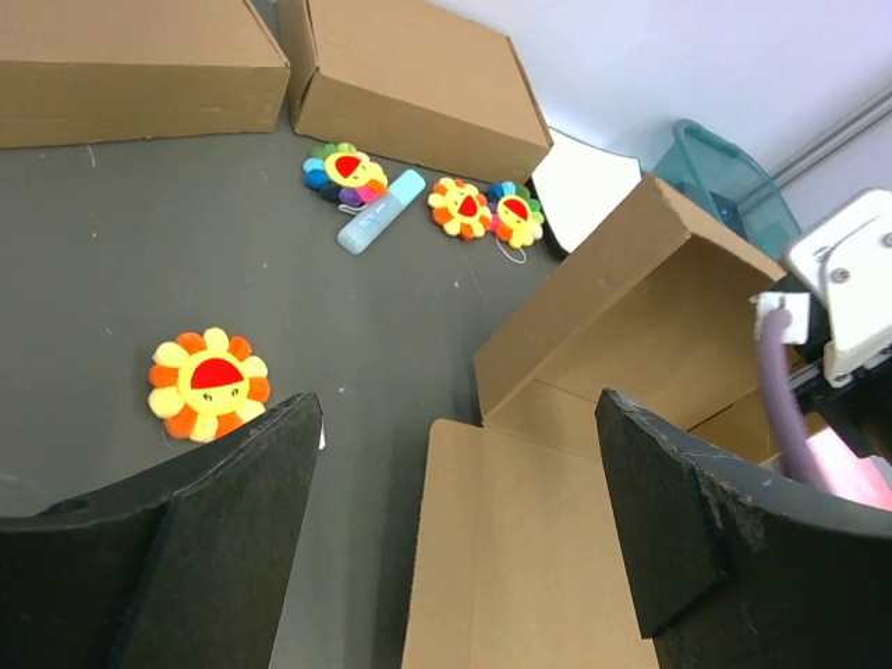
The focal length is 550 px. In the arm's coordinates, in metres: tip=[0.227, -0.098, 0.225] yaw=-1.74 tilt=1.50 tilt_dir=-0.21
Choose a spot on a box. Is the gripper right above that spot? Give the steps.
Box: at (404, 80)
Going straight down, the gripper lands at: (258, 561)
Error right in the picture: about 0.027 m
Error up in the picture: about 0.397 m
Picture right, in the arm's axes = (cos(yaw), sin(yaw)) = (cos(-1.74), sin(-1.74)) = (-0.168, -0.986)
Picture up, in the arm's axes = (-sin(yaw), cos(yaw)) = (0.986, -0.168)
Move = error right * picture right + error up * picture up = 0.027 * (-0.168, -0.986) + 0.397 * (0.986, -0.168) = (0.387, -0.093) m
Target = tip + move = (0.227, -0.098) + (0.387, -0.093) = (0.614, -0.191) m
Distance to move = sqrt(0.387^2 + (-0.093)^2) = 0.398 m
Lined up (within 0.02 m)? 0.398 >= 0.02, so no
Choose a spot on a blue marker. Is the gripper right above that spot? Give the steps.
Blue marker: at (379, 215)
Going straight down, the gripper lands at: (258, 561)
Error right in the picture: about 0.036 m
Error up in the picture: about 0.274 m
Picture right, in the arm's axes = (cos(yaw), sin(yaw)) = (cos(-1.74), sin(-1.74)) = (-0.168, -0.986)
Picture up, in the arm's axes = (-sin(yaw), cos(yaw)) = (0.986, -0.168)
Move = error right * picture right + error up * picture up = 0.036 * (-0.168, -0.986) + 0.274 * (0.986, -0.168) = (0.264, -0.082) m
Target = tip + move = (0.227, -0.098) + (0.264, -0.082) = (0.491, -0.180) m
Distance to move = sqrt(0.264^2 + (-0.082)^2) = 0.276 m
Lined up (within 0.02 m)? 0.276 >= 0.02, so no
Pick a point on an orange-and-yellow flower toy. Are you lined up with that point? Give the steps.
Orange-and-yellow flower toy: at (212, 386)
Going straight down, the gripper lands at: (258, 561)
Error right in the picture: about -0.050 m
Error up in the picture: about 0.084 m
Picture right, in the arm's axes = (cos(yaw), sin(yaw)) = (cos(-1.74), sin(-1.74)) = (-0.168, -0.986)
Picture up, in the arm's axes = (-sin(yaw), cos(yaw)) = (0.986, -0.168)
Move = error right * picture right + error up * picture up = -0.050 * (-0.168, -0.986) + 0.084 * (0.986, -0.168) = (0.091, 0.035) m
Target = tip + move = (0.227, -0.098) + (0.091, 0.035) = (0.318, -0.063) m
Distance to move = sqrt(0.091^2 + 0.035^2) = 0.097 m
Lined up (within 0.02 m)? 0.097 >= 0.02, so no
